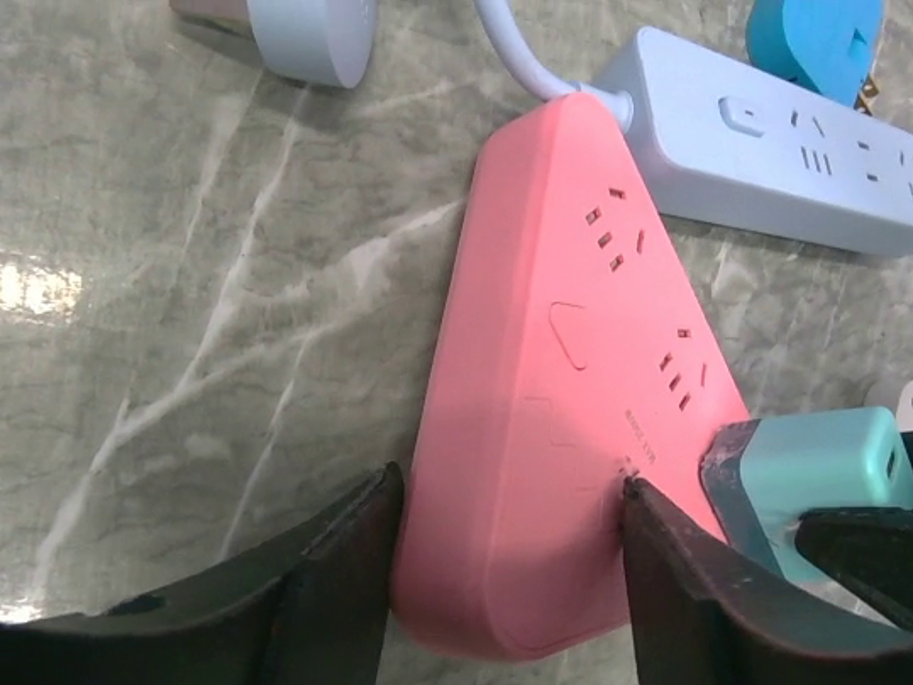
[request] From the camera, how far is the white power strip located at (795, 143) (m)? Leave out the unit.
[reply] 0.210
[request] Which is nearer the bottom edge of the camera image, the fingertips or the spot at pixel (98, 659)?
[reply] the spot at pixel (98, 659)
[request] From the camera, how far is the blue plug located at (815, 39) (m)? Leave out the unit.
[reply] 0.244
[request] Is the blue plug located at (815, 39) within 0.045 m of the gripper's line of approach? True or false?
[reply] false
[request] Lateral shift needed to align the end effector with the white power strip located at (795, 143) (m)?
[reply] right by 0.086
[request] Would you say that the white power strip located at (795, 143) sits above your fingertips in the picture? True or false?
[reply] true
